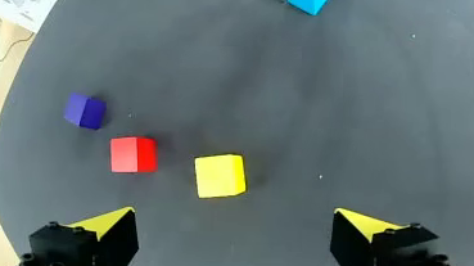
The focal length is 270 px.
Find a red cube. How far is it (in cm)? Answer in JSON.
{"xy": [132, 153], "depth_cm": 21.8}
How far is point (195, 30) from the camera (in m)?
0.256
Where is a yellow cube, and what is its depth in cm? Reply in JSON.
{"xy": [221, 172], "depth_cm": 19.4}
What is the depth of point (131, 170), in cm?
21.5
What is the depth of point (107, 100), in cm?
27.2
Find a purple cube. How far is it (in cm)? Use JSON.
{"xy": [84, 111], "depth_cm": 24.5}
